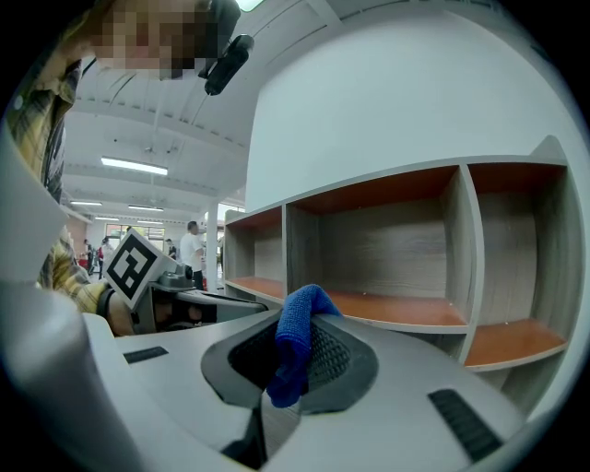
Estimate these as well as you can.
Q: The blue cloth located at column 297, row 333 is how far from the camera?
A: 7.7 cm
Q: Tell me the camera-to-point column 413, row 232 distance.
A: 23.9 cm
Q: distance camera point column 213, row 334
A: 6.1 cm
